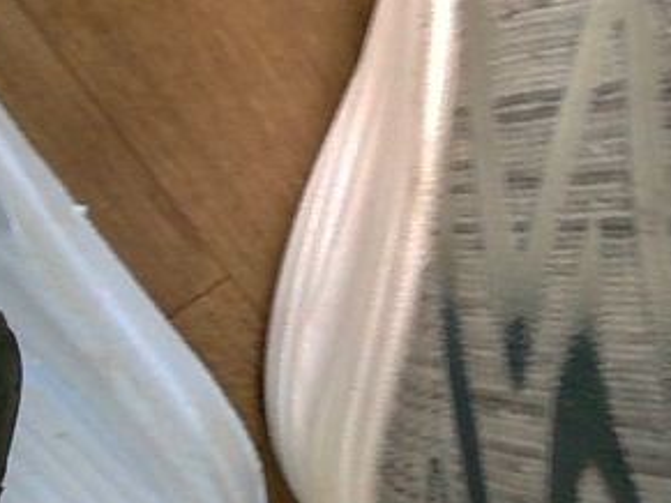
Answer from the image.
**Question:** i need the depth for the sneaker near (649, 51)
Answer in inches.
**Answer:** Around 3.5 in.

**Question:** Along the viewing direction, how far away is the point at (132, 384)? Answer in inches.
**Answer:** Around 5.6 in.

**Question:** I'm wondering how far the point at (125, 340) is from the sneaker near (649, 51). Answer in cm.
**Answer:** Around 8.9 cm.

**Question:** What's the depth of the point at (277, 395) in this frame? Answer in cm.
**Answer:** Around 17.3 cm.

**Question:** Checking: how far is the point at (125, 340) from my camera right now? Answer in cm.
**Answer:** Around 14.3 cm.

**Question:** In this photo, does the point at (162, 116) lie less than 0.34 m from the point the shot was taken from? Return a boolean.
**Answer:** True

